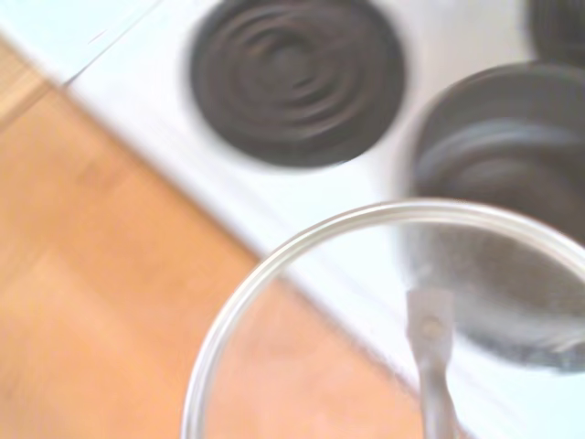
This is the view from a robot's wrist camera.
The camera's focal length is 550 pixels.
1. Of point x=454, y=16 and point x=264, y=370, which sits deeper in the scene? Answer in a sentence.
That's point x=454, y=16.
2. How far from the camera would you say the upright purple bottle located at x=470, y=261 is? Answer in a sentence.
I'd need a view that shows the upright purple bottle, and this one doesn't.
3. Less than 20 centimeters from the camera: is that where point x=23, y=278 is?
nope
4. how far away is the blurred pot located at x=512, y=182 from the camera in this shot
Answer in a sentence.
The depth is 39.6 centimeters.
